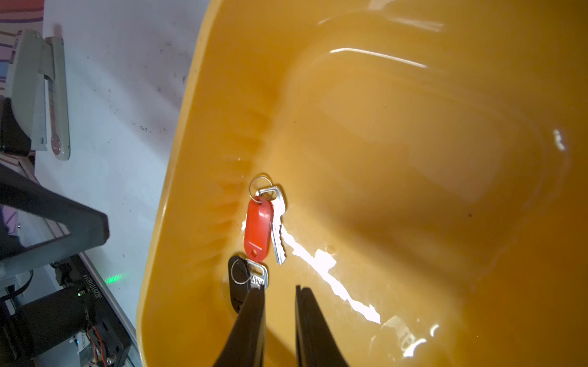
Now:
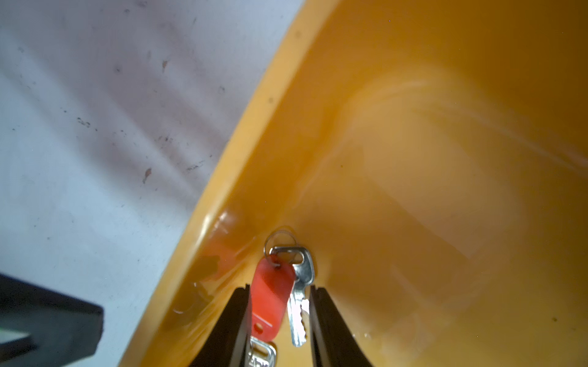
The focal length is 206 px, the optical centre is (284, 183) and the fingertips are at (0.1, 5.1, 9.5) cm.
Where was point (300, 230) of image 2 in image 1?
[273, 173]
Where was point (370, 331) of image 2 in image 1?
[330, 245]
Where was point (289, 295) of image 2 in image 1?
[271, 224]
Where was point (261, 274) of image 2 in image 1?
[251, 212]
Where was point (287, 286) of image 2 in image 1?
[269, 218]
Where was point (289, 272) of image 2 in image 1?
[269, 207]
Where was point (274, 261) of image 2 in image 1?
[257, 199]
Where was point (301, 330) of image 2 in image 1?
[281, 250]
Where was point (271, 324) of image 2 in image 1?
[261, 248]
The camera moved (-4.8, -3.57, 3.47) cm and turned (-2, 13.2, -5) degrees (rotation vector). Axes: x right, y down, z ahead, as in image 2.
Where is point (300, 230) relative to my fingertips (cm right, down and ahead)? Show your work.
Same point in image 1: (273, 173)
Lens distortion: small
Without the rotation = (273, 173) rotated by (2, -13.2, 5) degrees = (225, 162)
Parallax in x = 225 - 300 = -75 px
Pixels from centre = 225 - 284 = -59 px
Depth = (focal length * move right - pixels from centre * move ahead) / parallax = (206 * (-4.8) - (-59) * 3.47) / (-75) = (-988.8 - (-204.73)) / (-75) = -784.07 / (-75) = 10.5 cm
Right of the camera = (x - centre x) * depth / focal length = (300 - 284) * 10.5 / 206 = 0.8 cm
Down from the camera = (y - centre y) * depth / focal length = (230 - 183) * 10.5 / 206 = 2.4 cm
Offset = (right, down, depth) - fingertips = (0.8, 2.4, 10.5) - (0.1, 5.1, 9.5) = (0.7, -2.7, 1.0) cm
If I closed now, would that point be between the fingertips? no
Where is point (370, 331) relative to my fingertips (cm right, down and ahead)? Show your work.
Same point in image 1: (330, 245)
Lens distortion: small
Without the rotation = (330, 245) rotated by (2, -13.2, 5) degrees = (277, 238)
Parallax in x = 277 - 370 = -93 px
Pixels from centre = 277 - 284 = -7 px
Depth = (focal length * move right - pixels from centre * move ahead) / parallax = (206 * (-4.8) - (-7) * 3.47) / (-93) = (-988.8 - (-24.29)) / (-93) = -964.51 / (-93) = 10.4 cm
Right of the camera ~ 4.4 cm
Down from the camera ~ 7.0 cm
Offset = (right, down, depth) - fingertips = (4.4, 7.0, 10.4) - (0.1, 5.1, 9.5) = (4.3, 1.9, 0.9) cm
If I closed now, would that point be between the fingertips? no
